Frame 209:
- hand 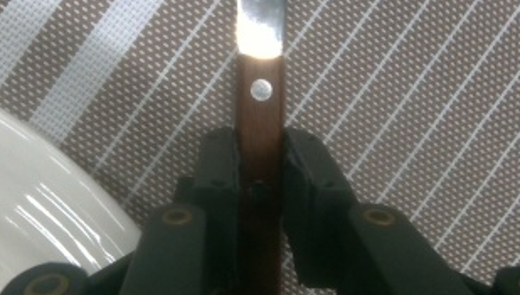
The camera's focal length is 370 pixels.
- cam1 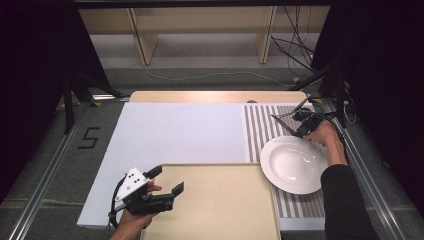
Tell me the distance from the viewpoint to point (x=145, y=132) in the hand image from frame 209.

Close to 0.110 metres.

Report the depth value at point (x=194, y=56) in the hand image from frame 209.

Approximately 0.110 metres.

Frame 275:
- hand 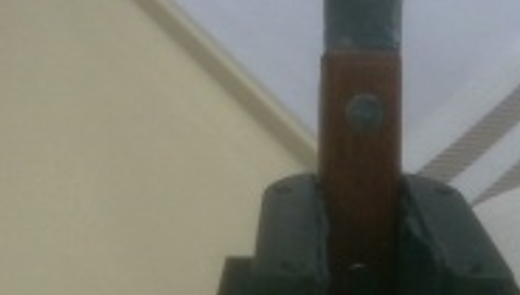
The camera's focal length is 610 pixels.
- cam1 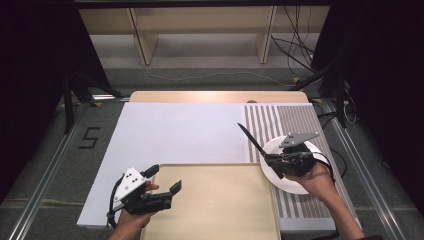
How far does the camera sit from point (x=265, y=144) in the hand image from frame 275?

It's roughly 0.244 metres from the lens.

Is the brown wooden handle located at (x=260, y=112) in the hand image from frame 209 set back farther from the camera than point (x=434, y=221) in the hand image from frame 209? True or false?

false

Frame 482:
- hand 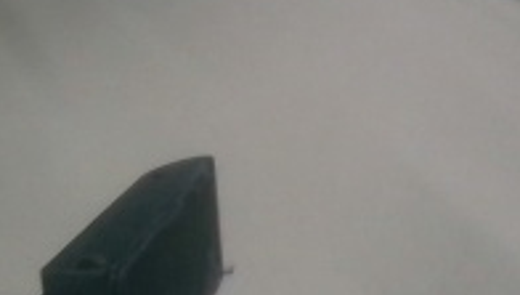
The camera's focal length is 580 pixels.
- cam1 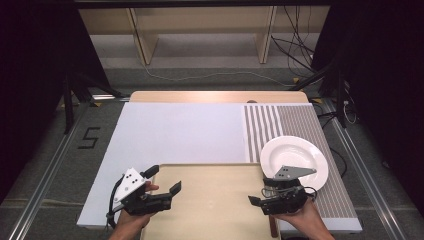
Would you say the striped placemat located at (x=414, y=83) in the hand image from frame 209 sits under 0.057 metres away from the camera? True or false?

false

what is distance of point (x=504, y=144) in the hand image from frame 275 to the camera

About 0.240 metres from the camera.

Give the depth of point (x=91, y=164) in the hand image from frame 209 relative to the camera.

Around 0.108 metres.

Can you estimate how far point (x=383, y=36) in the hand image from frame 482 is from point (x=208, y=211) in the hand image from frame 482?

Approximately 0.169 metres.

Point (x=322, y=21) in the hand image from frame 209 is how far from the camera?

0.117 metres.

